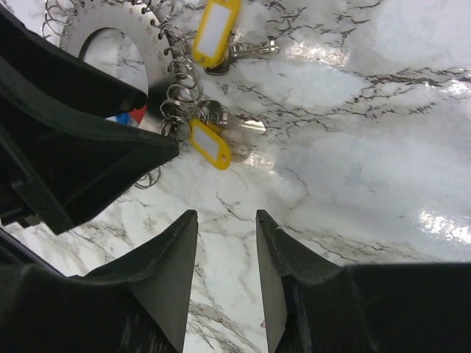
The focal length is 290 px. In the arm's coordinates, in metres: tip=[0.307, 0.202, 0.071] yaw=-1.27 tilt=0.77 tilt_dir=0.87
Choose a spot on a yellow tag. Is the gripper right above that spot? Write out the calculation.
Yellow tag: pixel (221, 12)
Going straight down, the gripper lands at: (267, 188)
Offset right in the picture ≈ -0.028 m
Offset up in the picture ≈ 0.112 m
Picture right, in the arm's axes = (cos(yaw), sin(yaw)) = (cos(-1.27), sin(-1.27)) = (0.296, -0.955)
Picture up, in the arm's axes = (-sin(yaw), cos(yaw)) = (0.955, 0.296)
Move = offset right × picture right + offset up × picture up = -0.028 × (0.296, -0.955) + 0.112 × (0.955, 0.296) = (0.099, 0.060) m
New position = tip + move = (0.307, 0.202) + (0.099, 0.060) = (0.406, 0.262) m
Length of the move = √(0.099² + 0.060²) = 0.116 m
Lined up (within 0.02 m)? 0.116 ≥ 0.02, so no
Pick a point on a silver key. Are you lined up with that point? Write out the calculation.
Silver key: pixel (211, 113)
Going straight down, the gripper lands at: (267, 188)
Offset right in the picture ≈ -0.041 m
Offset up in the picture ≈ 0.050 m
Picture right, in the arm's axes = (cos(yaw), sin(yaw)) = (cos(-1.27), sin(-1.27)) = (0.296, -0.955)
Picture up, in the arm's axes = (-sin(yaw), cos(yaw)) = (0.955, 0.296)
Move = offset right × picture right + offset up × picture up = -0.041 × (0.296, -0.955) + 0.050 × (0.955, 0.296) = (0.036, 0.054) m
New position = tip + move = (0.307, 0.202) + (0.036, 0.054) = (0.343, 0.256) m
Length of the move = √(0.036² + 0.054²) = 0.065 m
Lined up (within 0.02 m)? 0.065 ≥ 0.02, so no
